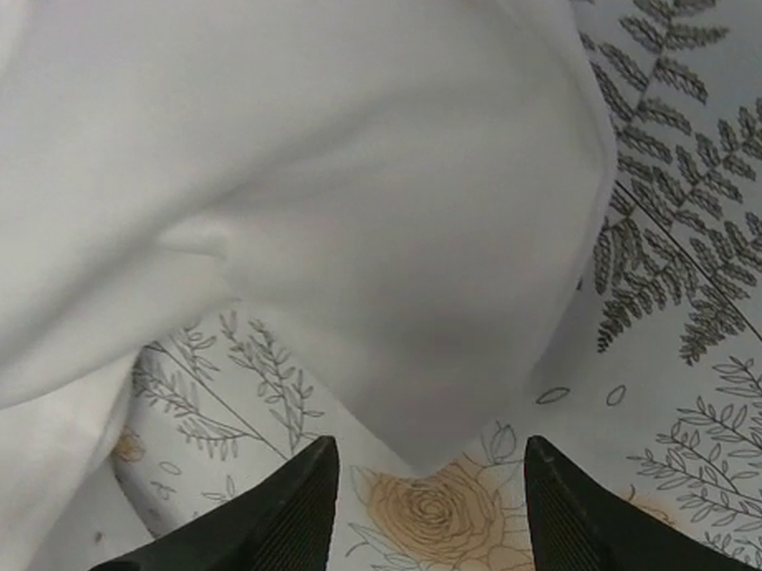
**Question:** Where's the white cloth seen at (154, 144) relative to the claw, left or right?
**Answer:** I'd say left.

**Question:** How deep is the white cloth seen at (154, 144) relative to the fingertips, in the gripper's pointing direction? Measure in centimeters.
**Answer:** I'd say 2 centimeters.

